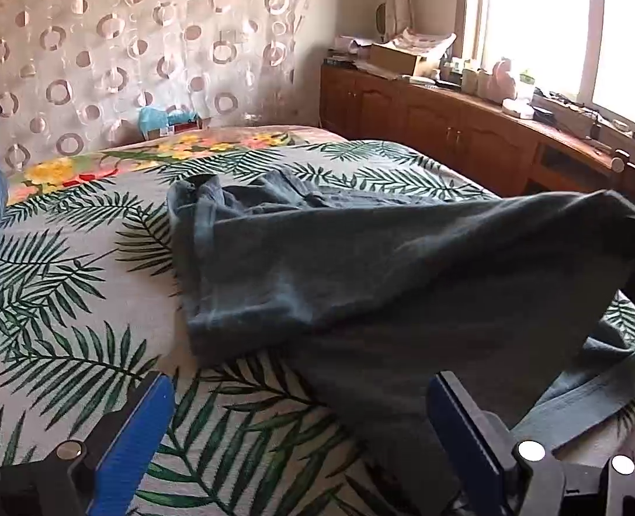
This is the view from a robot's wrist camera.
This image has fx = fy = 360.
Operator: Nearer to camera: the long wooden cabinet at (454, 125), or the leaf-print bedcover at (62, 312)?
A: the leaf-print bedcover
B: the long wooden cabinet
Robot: A
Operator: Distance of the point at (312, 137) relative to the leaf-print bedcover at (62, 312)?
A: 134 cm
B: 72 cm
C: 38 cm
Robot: A
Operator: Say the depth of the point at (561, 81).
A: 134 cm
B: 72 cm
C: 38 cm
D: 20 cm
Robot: A
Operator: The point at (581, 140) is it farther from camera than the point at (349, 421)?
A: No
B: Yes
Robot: B
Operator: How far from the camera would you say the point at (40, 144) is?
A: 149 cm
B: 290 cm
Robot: A
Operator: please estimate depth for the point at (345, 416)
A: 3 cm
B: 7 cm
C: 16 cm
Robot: C
